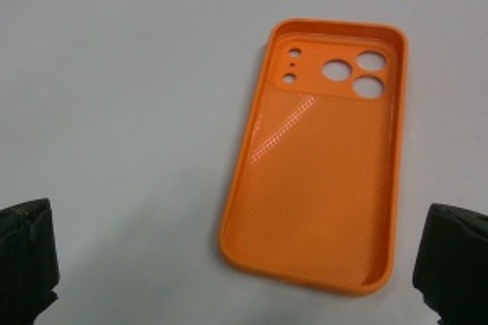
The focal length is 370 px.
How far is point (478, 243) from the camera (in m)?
0.070
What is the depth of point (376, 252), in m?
0.162
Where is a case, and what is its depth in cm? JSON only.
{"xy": [316, 168], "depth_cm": 18.4}
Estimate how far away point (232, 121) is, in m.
0.204
